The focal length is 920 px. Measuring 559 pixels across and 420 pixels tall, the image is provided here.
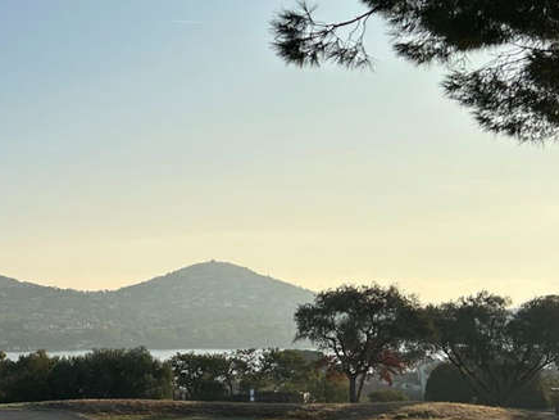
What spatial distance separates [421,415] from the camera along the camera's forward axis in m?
28.8

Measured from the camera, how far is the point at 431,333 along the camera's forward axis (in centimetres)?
4419

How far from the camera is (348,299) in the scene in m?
43.9

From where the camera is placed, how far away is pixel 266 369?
142 feet

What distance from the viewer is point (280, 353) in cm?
4451

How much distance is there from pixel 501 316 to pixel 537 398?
501cm

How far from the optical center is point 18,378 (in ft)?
122

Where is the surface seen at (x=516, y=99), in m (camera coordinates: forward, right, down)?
(9.20, 2.12, -1.00)

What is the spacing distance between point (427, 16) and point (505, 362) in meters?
41.8

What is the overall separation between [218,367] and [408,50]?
33.3 metres

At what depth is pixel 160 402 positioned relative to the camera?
2840cm

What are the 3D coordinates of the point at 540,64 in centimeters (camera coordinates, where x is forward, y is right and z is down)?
(896, 226, -128)

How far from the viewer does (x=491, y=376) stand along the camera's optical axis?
47091 mm

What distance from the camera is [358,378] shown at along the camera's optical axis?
4472 centimetres

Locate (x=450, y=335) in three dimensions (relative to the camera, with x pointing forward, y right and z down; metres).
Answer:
(47.33, 8.11, 6.20)
